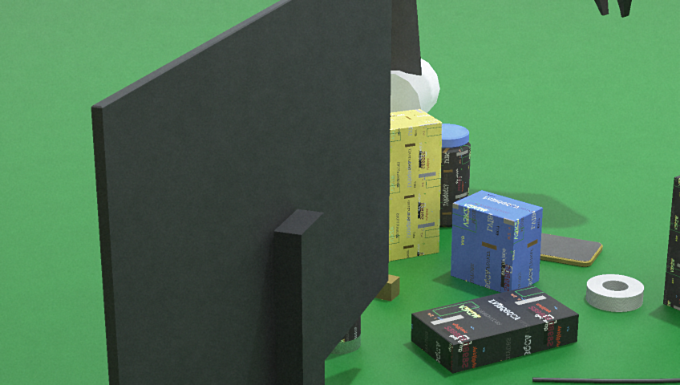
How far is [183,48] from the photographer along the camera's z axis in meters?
2.87

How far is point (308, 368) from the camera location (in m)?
1.24

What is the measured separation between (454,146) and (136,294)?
3.275 feet

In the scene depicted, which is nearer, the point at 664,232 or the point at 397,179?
the point at 397,179

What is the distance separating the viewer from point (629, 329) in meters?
1.65

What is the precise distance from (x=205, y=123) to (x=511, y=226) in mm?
742

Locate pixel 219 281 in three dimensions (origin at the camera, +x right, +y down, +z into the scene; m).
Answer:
(-0.094, 0.070, 1.099)

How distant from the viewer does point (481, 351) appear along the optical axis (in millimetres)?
1558

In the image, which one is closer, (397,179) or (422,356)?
(422,356)

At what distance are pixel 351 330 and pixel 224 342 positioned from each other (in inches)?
18.76

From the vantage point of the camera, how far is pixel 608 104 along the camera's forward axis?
249.8 cm

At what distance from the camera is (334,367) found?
1.56 m

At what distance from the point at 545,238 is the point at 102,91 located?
1021 mm

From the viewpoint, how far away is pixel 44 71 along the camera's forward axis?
8.874 feet

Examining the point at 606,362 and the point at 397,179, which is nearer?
the point at 606,362

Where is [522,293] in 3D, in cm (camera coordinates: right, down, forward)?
(21.4, 11.9, 165.9)

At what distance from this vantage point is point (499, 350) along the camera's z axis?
61.81 inches
